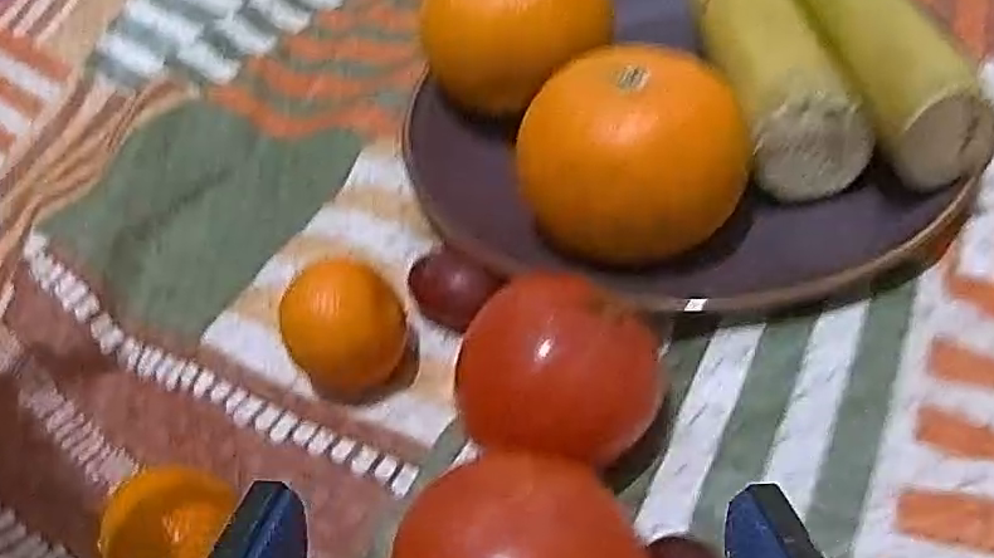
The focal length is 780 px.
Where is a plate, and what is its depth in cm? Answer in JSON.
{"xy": [781, 255], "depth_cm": 20.1}
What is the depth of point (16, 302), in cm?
23.5
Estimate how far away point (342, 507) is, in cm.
17.7
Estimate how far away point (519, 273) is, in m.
0.207
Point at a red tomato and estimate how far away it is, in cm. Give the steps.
Location: (558, 368)
Edge pixels: (461, 349), (663, 385)
Span in pixels = √((663 − 461)² + (385 − 349)²) = 205 px
Physical span ≈ 4.4 cm
Distance = focal length × physical span / span in pixels = 780 × 4.4 / 205 = 16.7 cm
